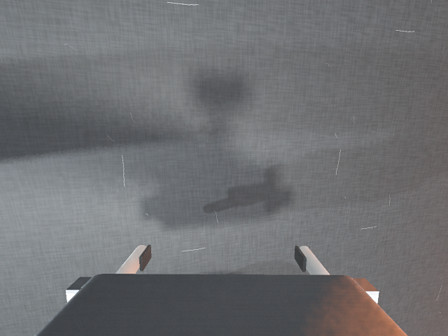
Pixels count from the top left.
Own-frame vertical fingertip shift toward the spot at pixel 161,163 = Up.
vertical TCP jog to the spot at pixel 106,84 in wrist frame = Up 13 cm.
gripper aim correction toward the spot at pixel 265,36 = Right 4 cm, up 18 cm.
the spot at pixel 161,163 left/right from fingers = Left 6 cm.
lateral correction for the spot at pixel 106,84 = Left.
